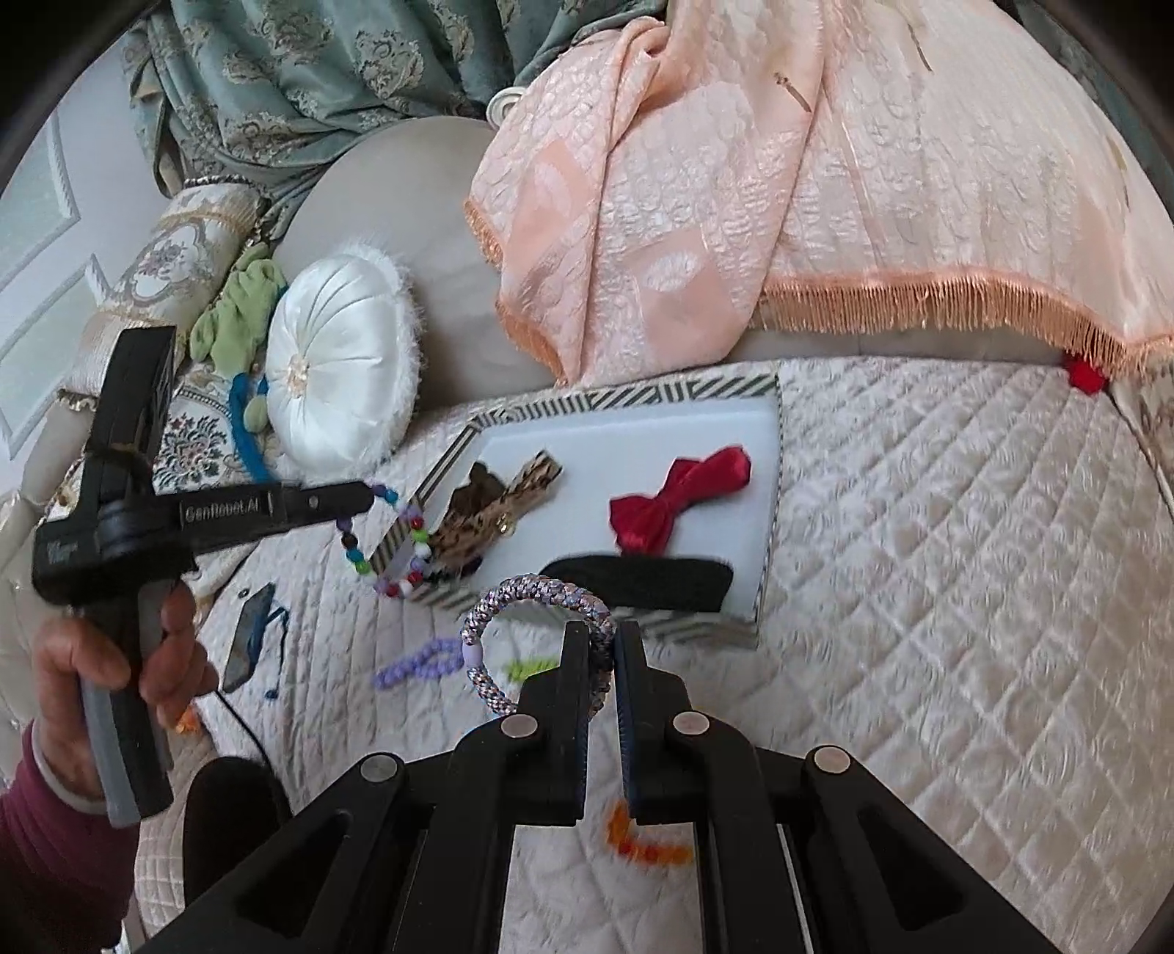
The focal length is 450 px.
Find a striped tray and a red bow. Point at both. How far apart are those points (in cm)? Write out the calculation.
Striped tray: at (613, 442), depth ~ 41.3 cm
Red bow: at (642, 521), depth ~ 30.3 cm
Offset in the image plane ~ 7.4 cm
Depth offset = 41.3 - 30.3 = 11.0 cm
Total distance = sqrt(offset in the image plane**2 + depth offset**2) = sqrt(7.4**2 + 11.0**2) = 13.3 cm
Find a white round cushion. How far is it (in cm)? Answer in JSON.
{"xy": [344, 356], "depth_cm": 53.1}
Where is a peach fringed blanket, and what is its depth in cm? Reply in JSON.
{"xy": [605, 173], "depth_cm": 38.0}
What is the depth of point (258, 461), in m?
0.657
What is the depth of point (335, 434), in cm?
57.0
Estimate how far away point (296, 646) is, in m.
0.378
